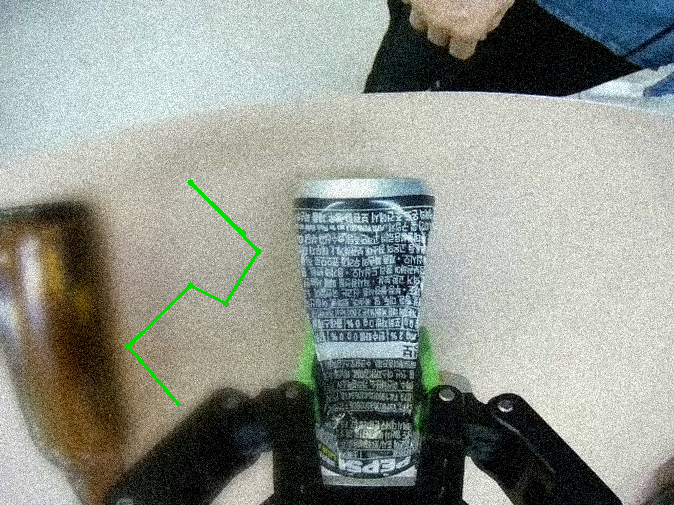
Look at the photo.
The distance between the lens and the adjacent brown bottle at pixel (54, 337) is 4.6 inches.
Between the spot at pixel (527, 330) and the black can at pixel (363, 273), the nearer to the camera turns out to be the black can at pixel (363, 273).
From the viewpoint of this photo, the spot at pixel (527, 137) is 6.4 inches away.
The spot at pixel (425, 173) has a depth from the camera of 6.4 inches.
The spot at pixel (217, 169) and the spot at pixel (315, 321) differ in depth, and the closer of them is the spot at pixel (315, 321).
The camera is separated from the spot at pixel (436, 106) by 6.2 inches.
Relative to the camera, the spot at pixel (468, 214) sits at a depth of 6.5 inches.
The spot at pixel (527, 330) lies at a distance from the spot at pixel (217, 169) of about 6.6 inches.
